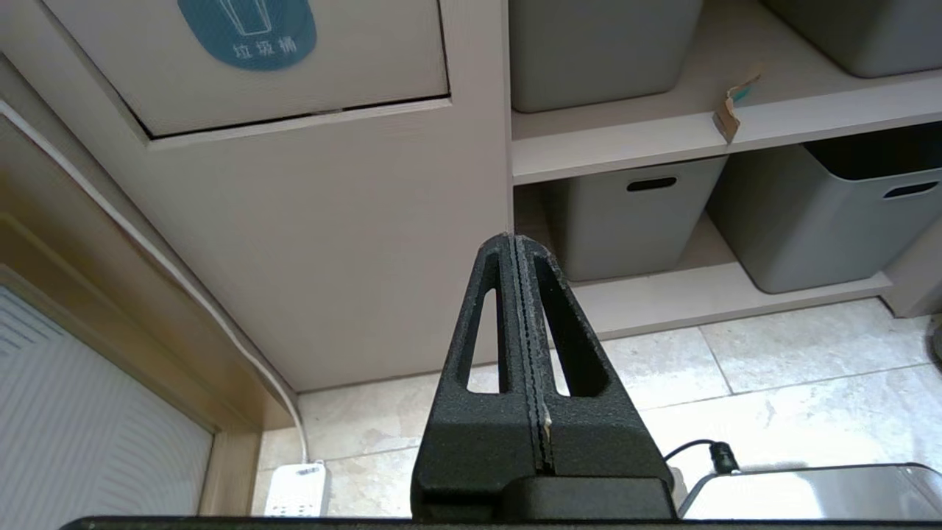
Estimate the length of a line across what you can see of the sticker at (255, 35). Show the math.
Physical size: about 9.7 cm
Edge pixels: (195, 35), (316, 35)
Apparent size = 316 - 195 = 121 px
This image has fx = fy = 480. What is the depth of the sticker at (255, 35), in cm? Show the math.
Depth = focal length * physical size / apparent size = 480 * 9.7 / 121 = 38.5 cm
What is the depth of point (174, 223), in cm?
53.9
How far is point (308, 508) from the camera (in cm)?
74.2
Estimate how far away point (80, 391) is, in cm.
51.8
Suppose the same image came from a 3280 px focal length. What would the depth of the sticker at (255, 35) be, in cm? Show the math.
Depth = focal length * physical size / apparent size = 3280 * 9.7 / 121 = 262.9 cm
